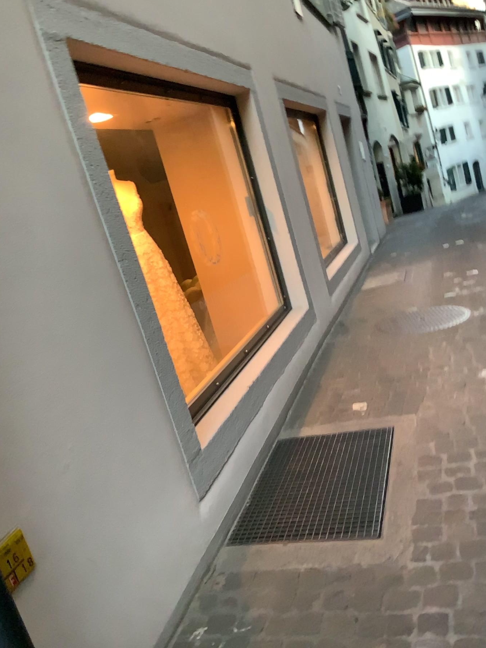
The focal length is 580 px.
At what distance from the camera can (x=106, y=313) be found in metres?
2.01

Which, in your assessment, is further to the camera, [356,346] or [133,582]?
[356,346]

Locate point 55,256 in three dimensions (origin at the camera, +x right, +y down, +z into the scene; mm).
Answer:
(-582, -208, 1793)

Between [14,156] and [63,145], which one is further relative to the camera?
[63,145]

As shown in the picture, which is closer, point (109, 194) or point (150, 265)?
point (109, 194)

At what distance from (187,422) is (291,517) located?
591 mm

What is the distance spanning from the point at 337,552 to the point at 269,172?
3.06 m

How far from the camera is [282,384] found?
3541 mm

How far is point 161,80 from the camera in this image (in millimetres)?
3180

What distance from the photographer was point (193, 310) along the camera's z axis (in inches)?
169

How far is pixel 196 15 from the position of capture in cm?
354

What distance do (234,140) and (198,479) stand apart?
2.85 meters

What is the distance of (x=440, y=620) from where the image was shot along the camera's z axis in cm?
170

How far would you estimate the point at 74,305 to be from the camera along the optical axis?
72.2 inches

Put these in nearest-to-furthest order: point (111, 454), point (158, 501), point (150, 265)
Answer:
point (111, 454) → point (158, 501) → point (150, 265)

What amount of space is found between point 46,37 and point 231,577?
2.06m

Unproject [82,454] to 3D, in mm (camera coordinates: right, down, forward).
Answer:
(-476, 388, 1722)

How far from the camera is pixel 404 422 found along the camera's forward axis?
9.62 feet

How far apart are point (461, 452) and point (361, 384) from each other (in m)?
1.10

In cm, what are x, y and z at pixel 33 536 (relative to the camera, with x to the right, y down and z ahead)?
(-54, 54, 149)

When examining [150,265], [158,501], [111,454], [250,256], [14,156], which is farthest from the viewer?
[250,256]

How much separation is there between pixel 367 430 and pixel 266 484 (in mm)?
606

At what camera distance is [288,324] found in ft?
13.3
